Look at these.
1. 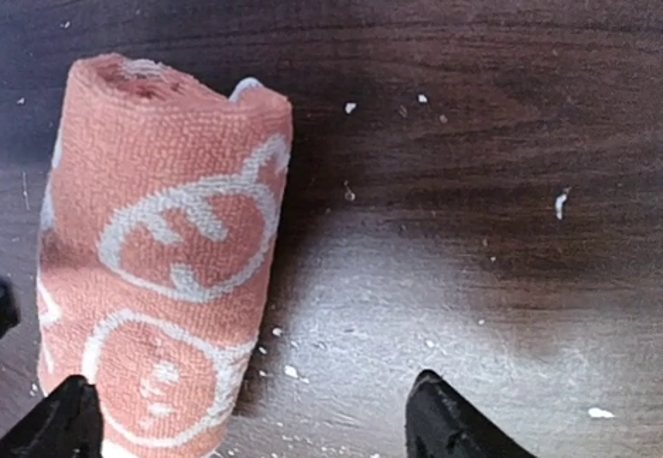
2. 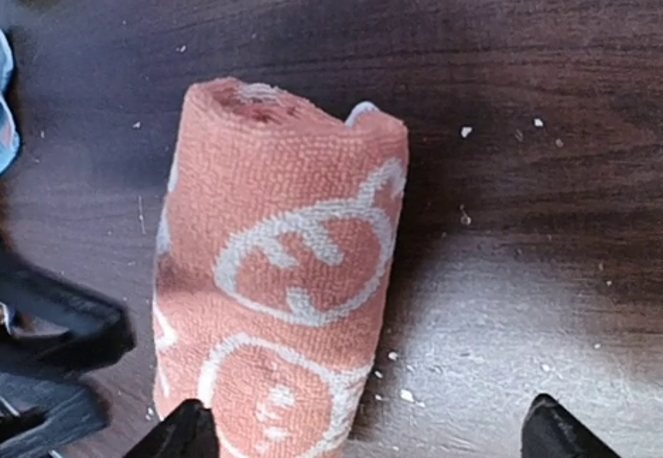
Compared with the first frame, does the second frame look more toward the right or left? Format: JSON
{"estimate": "left"}
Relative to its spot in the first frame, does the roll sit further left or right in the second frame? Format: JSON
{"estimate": "right"}
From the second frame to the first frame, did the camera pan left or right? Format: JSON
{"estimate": "right"}
